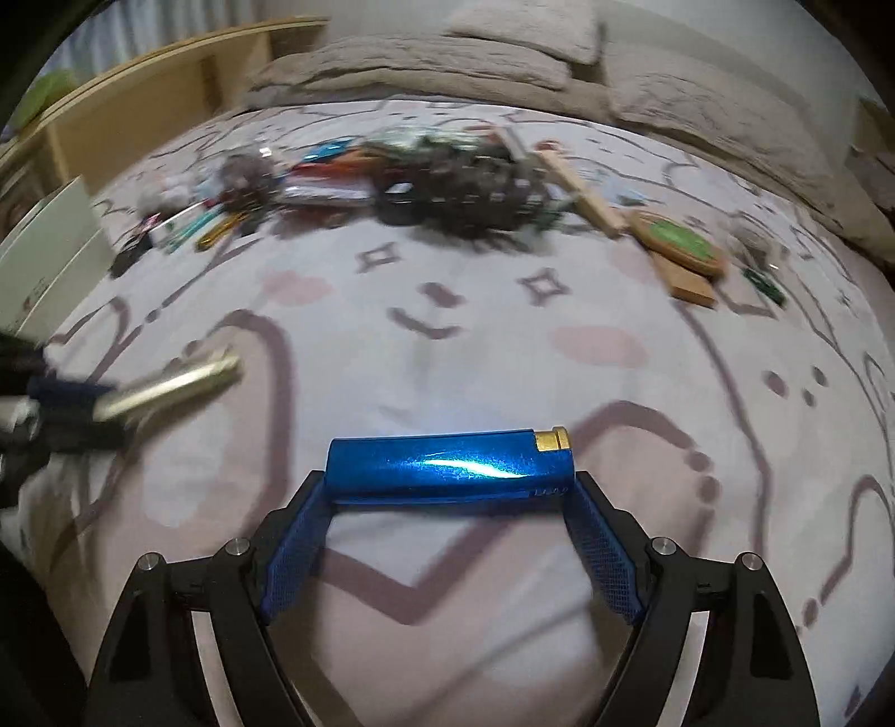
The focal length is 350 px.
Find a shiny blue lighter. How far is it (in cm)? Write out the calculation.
Pixel: (526, 463)
Endpoints: (447, 435), (451, 503)
Size in the image = √((451 − 447)² + (503 − 435)²) = 68 px
Physical size ≈ 2.2 cm
Depth = focal length × physical size ÷ size in the image = 350 × 2.2 ÷ 68 = 11.3 cm
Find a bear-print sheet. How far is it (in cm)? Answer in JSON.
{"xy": [738, 425], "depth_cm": 12.5}
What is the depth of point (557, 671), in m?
0.075
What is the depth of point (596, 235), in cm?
22.0
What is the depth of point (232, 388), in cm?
13.7
